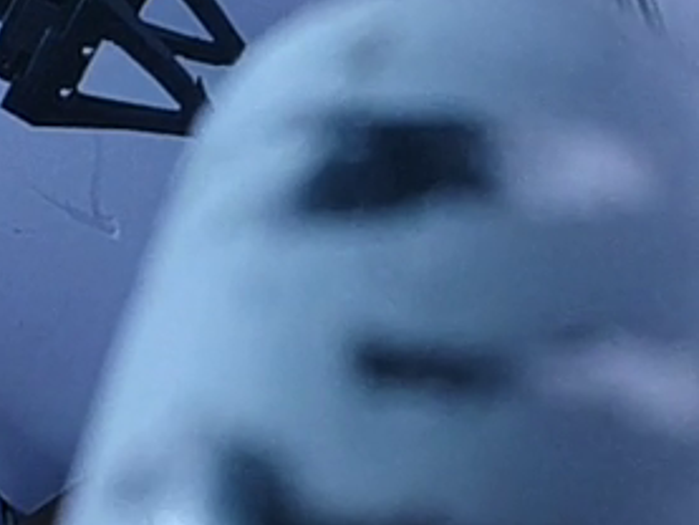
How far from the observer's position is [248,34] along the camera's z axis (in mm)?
643

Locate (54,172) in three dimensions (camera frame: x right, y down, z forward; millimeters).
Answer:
(-223, -67, 619)

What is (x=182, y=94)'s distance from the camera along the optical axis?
13.68 inches

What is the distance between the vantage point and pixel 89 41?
0.322 m

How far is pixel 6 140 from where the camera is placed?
0.599 metres

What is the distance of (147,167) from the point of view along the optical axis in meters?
0.645

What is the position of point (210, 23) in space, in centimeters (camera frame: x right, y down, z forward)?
(-7.3, -12.3, 42.9)

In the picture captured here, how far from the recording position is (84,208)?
63.4cm

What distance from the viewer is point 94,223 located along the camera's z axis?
2.101 ft

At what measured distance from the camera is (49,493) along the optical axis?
2.238 ft

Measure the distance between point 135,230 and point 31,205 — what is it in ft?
0.276

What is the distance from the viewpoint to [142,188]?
64.8 centimetres

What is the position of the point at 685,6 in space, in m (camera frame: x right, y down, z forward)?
(0.302, -0.233, 0.711)

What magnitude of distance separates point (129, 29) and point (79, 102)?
0.043 metres
